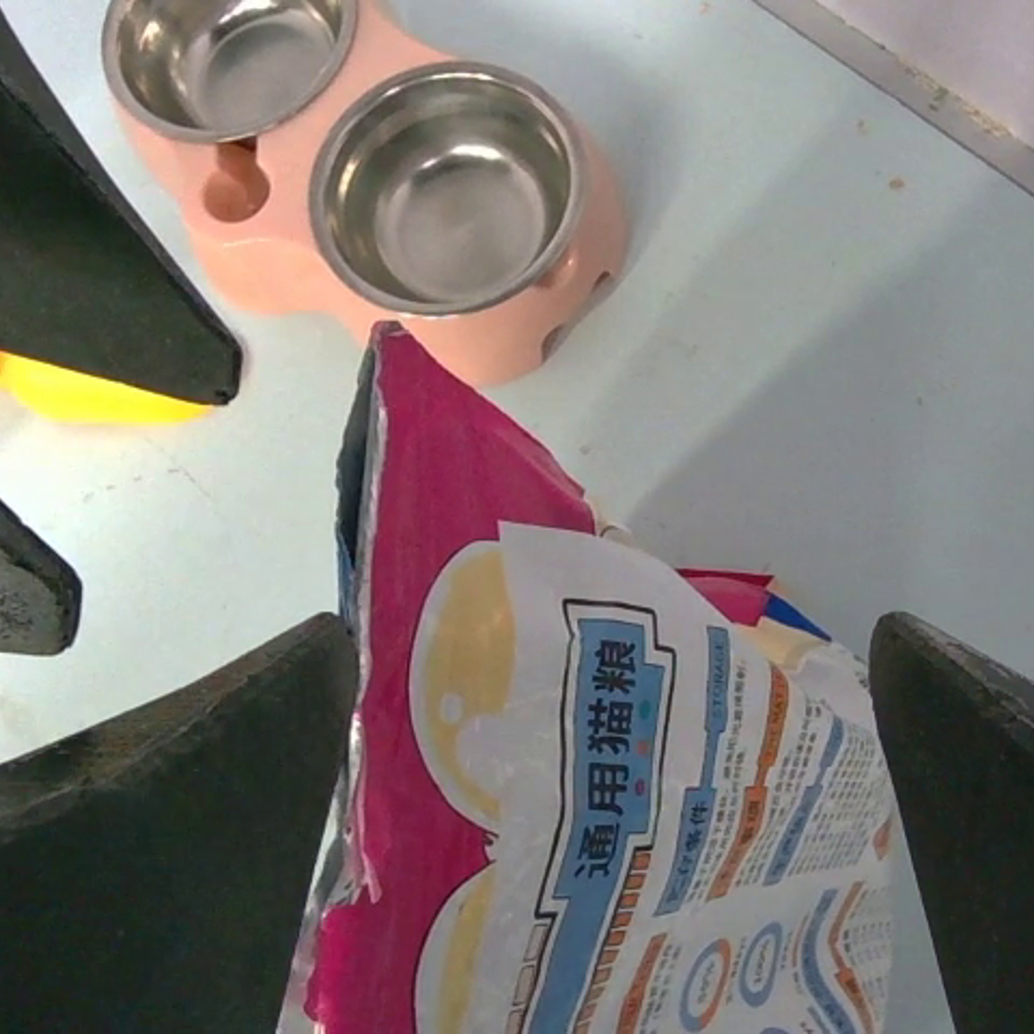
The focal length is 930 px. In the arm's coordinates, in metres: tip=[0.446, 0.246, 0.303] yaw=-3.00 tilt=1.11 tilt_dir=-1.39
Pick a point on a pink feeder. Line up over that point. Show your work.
Pink feeder: pixel (401, 194)
Spot straight below the gripper: (631, 658)
Offset right in the picture ≈ -0.130 m
Offset up in the picture ≈ 0.257 m
Picture right, in the arm's axes = (cos(yaw), sin(yaw)) = (cos(-3.00), sin(-3.00)) = (-0.990, -0.141)
Picture up, in the arm's axes = (-sin(yaw), cos(yaw)) = (0.141, -0.990)
Move = offset right × picture right + offset up × picture up = -0.130 × (-0.990, -0.141) + 0.257 × (0.141, -0.990) = (0.165, -0.236) m
Target = tip + move = (0.446, 0.246) + (0.165, -0.236) = (0.611, 0.010) m
Length of the move = √(0.165² + (-0.236)²) = 0.288 m
Already lined up (within 0.02 m)? 0.288 ≥ 0.02, so no
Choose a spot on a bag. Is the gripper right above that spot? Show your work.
Bag: pixel (638, 776)
Spot straight below the gripper: (631, 658)
Offset right in the picture ≈ 0.001 m
Offset up in the picture ≈ -0.025 m
Picture right, in the arm's axes = (cos(yaw), sin(yaw)) = (cos(-3.00), sin(-3.00)) = (-0.990, -0.141)
Picture up, in the arm's axes = (-sin(yaw), cos(yaw)) = (0.141, -0.990)
Move = offset right × picture right + offset up × picture up = 0.001 × (-0.990, -0.141) + (-0.025) × (0.141, -0.990) = (-0.005, 0.025) m
Target = tip + move = (0.446, 0.246) + (-0.005, 0.025) = (0.441, 0.271) m
Length of the move = √((-0.005)² + 0.025²) = 0.025 m
Lined up (within 0.02 m)? 0.025 ≥ 0.02, so no
